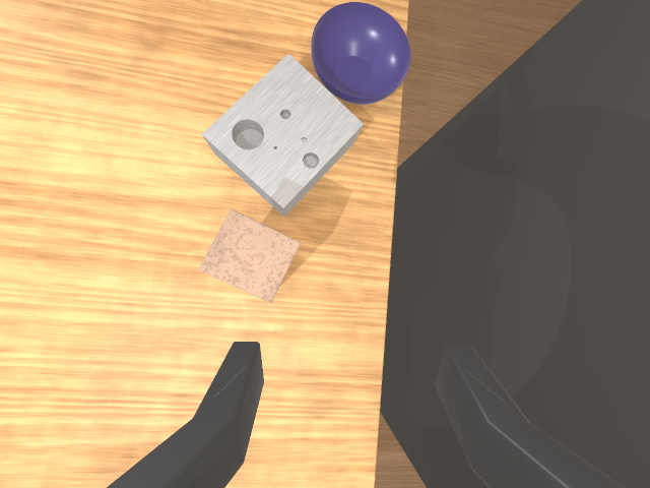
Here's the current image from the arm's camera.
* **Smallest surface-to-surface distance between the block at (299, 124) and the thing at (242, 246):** 4.0 cm
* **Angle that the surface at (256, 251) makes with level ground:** 0 deg
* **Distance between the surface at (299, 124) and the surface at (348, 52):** 19.2 cm
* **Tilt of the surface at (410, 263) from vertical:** 0 deg
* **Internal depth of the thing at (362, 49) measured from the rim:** 5.1 cm
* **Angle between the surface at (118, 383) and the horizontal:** 0 deg
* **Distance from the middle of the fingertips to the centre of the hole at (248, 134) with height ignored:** 22.4 cm
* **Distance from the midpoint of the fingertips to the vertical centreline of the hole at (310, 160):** 17.9 cm
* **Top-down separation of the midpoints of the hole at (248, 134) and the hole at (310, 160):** 8.9 cm
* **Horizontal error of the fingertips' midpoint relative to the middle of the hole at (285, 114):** 24.4 cm
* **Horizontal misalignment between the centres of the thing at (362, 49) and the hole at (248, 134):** 21.6 cm
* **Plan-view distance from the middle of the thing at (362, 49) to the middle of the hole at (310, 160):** 19.2 cm
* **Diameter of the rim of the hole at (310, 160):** 2.2 cm
